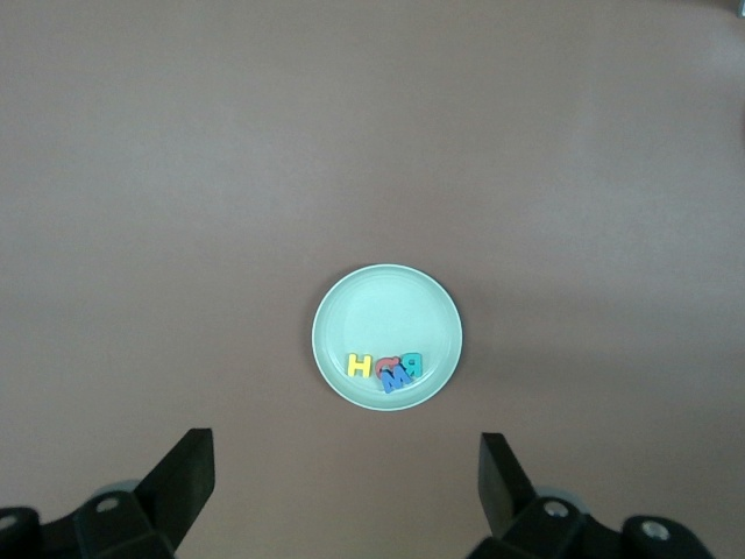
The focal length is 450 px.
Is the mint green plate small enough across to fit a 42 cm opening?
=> yep
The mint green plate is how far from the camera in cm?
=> 61.8 cm
